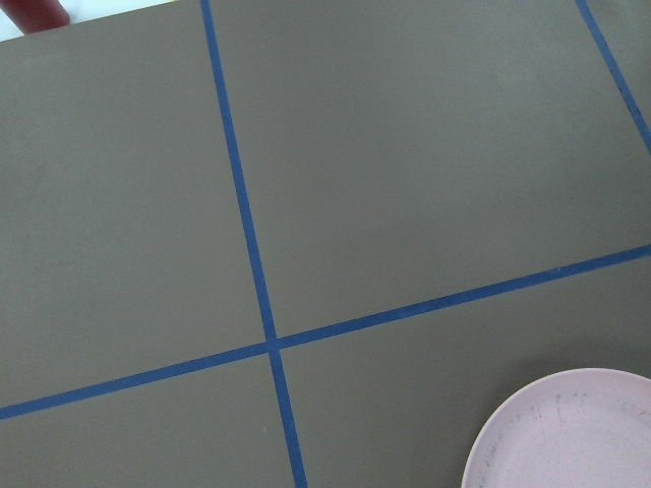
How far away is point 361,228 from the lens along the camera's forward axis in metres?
0.44

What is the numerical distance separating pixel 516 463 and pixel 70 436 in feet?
1.23

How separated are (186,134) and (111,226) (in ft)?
0.38

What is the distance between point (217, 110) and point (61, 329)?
0.26m

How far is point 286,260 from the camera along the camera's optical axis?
438mm

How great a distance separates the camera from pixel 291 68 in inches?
19.41

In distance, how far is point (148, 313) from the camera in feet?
1.41

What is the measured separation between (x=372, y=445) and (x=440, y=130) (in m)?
0.30

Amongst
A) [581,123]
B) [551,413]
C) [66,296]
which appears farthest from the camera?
[581,123]

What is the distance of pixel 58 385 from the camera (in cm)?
41.4

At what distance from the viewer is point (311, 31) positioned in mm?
505

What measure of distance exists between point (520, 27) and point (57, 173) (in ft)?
1.64

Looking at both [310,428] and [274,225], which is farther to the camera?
[274,225]

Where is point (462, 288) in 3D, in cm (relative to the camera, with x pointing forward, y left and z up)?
(42.7, -12.3, -3.7)

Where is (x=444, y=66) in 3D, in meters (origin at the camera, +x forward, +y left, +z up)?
(0.489, -0.122, 0.186)

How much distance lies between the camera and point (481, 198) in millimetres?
449

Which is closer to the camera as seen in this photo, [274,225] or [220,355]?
[220,355]

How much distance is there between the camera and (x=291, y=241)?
443mm

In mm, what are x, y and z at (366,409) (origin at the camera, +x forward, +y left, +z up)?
(402, -35, -138)

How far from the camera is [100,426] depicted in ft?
1.32

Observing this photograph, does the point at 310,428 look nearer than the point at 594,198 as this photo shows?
Yes

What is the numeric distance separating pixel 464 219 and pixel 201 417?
294 millimetres

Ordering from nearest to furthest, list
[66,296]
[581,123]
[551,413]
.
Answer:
[551,413] < [66,296] < [581,123]
